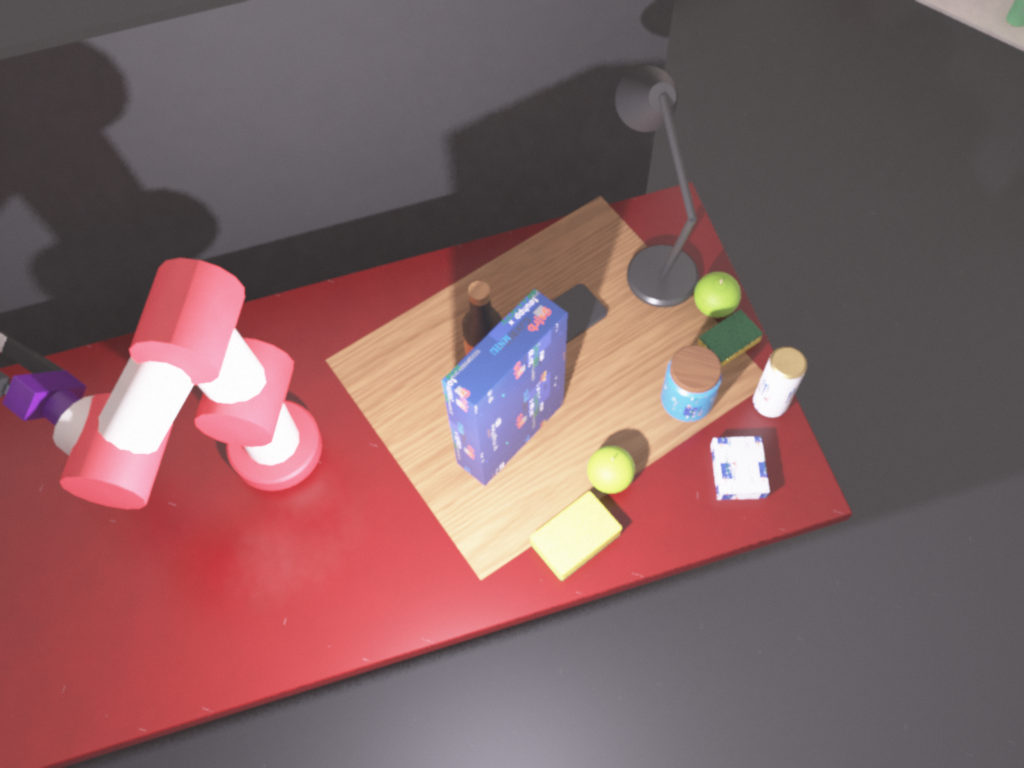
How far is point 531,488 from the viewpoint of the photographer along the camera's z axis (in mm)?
1551

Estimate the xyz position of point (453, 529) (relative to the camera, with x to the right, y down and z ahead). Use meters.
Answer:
(-0.086, 0.213, 1.525)

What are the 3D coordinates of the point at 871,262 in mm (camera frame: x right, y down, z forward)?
(840, -284, 2437)

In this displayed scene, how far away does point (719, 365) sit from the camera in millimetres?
1514

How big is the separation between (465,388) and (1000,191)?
1.79 metres

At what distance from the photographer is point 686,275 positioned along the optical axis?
1.69 meters

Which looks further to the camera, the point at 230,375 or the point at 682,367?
the point at 682,367

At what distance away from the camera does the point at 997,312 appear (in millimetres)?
2368

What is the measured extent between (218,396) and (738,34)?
6.468 feet

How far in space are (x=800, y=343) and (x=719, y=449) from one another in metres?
0.89

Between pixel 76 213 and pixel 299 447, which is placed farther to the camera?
pixel 76 213

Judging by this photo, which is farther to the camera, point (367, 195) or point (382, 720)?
point (382, 720)

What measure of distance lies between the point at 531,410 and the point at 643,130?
0.46m

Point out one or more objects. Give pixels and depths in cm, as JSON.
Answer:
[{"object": "box", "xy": [507, 386], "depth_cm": 135.7}, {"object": "can", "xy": [779, 381], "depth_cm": 149.0}]

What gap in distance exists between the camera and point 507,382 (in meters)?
1.35

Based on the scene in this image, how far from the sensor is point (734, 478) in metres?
1.52

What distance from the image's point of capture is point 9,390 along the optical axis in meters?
1.33

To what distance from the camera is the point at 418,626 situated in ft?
4.80
